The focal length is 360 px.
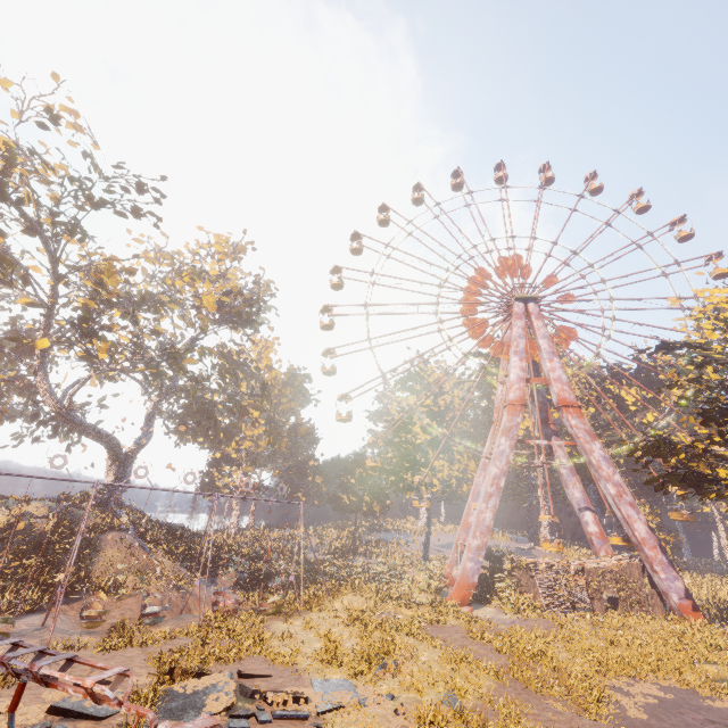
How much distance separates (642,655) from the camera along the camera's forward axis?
18375 millimetres

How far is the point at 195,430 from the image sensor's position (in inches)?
2092

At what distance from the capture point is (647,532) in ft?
85.1

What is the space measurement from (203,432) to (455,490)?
119 ft

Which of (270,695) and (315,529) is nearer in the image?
(270,695)

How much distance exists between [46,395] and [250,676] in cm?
2402

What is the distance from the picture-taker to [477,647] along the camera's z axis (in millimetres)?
17125

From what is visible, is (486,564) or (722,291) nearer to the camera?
(722,291)

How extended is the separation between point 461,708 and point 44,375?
3121 centimetres

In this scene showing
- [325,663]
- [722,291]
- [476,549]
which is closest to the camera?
[325,663]

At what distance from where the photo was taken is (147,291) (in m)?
30.3

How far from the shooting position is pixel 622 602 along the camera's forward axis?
26531 mm

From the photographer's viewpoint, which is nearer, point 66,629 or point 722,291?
point 66,629

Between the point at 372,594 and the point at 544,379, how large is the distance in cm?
2347

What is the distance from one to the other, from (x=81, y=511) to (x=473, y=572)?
92.1ft

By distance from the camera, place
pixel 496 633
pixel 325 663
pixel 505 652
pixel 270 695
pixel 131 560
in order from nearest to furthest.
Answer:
pixel 270 695 < pixel 325 663 < pixel 505 652 < pixel 496 633 < pixel 131 560

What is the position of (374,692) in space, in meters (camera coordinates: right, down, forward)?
(0.37, 11.19, 12.41)

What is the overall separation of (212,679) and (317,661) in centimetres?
431

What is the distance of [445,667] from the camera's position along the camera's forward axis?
13.7 metres

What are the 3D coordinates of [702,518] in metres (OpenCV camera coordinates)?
(61.94, 28.21, 66.62)

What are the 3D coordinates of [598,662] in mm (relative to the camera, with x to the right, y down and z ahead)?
(11051, 14048, 17125)

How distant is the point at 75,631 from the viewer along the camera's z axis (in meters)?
16.9

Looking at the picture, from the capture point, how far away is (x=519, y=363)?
33438mm
